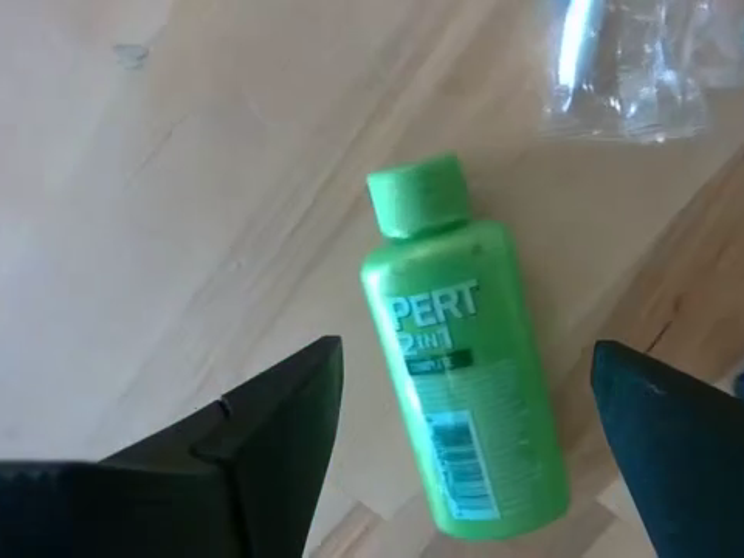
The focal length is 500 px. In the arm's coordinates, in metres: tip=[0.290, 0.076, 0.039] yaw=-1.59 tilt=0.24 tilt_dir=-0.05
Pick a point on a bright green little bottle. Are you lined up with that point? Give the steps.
Bright green little bottle: at (458, 372)
Where the gripper would land: (468, 367)
Error right in the picture: about -0.003 m
Error up in the picture: about -0.001 m
Picture right, in the arm's axes = (cos(yaw), sin(yaw)) = (cos(-1.59), sin(-1.59)) = (-0.019, -1.000)
Picture up, in the arm's axes = (-sin(yaw), cos(yaw)) = (1.000, -0.019)
Move = error right * picture right + error up * picture up = -0.003 * (-0.019, -1.000) + (-0.001) * (1.000, -0.019) = (-0.001, 0.003) m
New position = tip + move = (0.290, 0.076) + (-0.001, 0.003) = (0.289, 0.079) m
Length of the move = sqrt((-0.001)^2 + 0.003^2) = 0.003 m
Lined up (within 0.02 m)? 0.003 < 0.02, so yes
